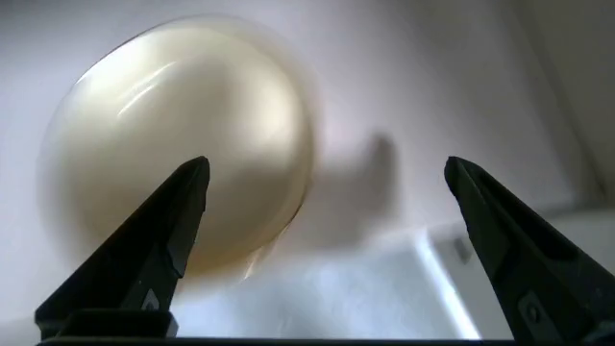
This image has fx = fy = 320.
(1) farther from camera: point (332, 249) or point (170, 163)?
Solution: point (170, 163)
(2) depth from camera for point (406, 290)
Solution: 16.3cm
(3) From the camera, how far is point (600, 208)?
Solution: 15.4cm
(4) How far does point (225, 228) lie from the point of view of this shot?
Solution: 19.1cm
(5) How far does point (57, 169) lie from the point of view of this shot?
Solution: 20.9cm
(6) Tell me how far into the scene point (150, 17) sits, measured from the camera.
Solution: 23.1cm
